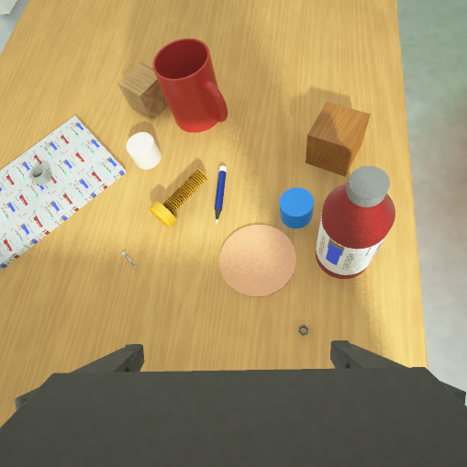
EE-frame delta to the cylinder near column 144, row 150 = 124 mm to the left, 119 mm up and 345 mm forward
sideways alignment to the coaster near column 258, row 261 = 29 mm to the right
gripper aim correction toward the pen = 18 mm to the left and 63 mm up
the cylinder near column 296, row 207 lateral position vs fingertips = 73 mm to the right
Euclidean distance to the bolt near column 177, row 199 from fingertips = 317 mm
